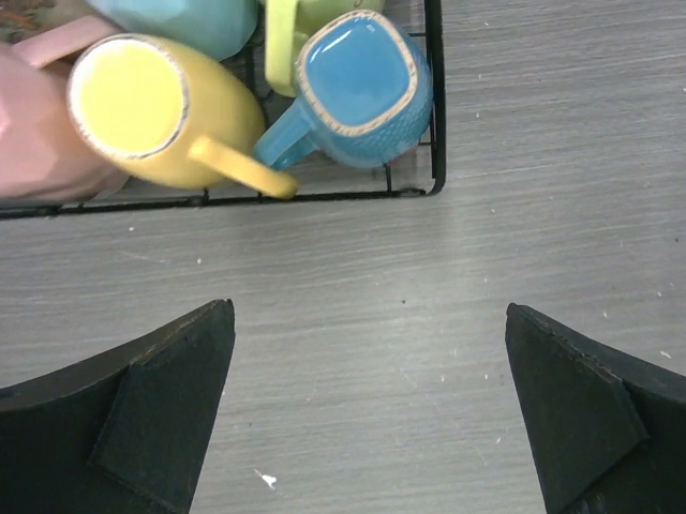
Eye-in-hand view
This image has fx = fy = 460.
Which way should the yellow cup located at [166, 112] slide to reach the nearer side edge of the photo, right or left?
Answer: left
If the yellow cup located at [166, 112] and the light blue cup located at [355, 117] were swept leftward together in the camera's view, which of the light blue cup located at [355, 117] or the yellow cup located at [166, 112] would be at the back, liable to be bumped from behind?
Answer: the light blue cup
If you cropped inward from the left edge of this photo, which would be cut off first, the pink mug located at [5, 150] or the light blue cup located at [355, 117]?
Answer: the pink mug
